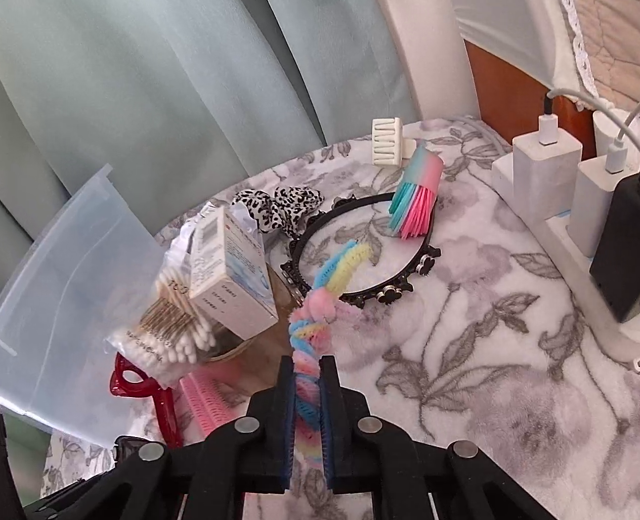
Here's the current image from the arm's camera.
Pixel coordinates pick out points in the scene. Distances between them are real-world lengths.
<question>Work out how far point (467, 408) is from point (272, 287). A rough figure will do. Reply in plain English.</question>
<answer>Somewhere around 134 millimetres.</answer>
<question>Estimate the distance between the camera and point (255, 297). A rough figure will do. Reply in plain English.</question>
<answer>Roughly 153 millimetres from the viewpoint.</answer>
<question>For this image, determine the depth of point (398, 320). A rough figure will do. Reply in plain English.</question>
<answer>Somewhere near 197 millimetres.</answer>
<question>How far does the camera sit from point (348, 48)? A rough figure will do. Reply in plain English.</question>
<answer>Depth: 296 millimetres.</answer>
<question>what is distance of point (416, 69) to the camera
A rough figure will do. Reply in plain English.</question>
<answer>Roughly 334 millimetres.</answer>
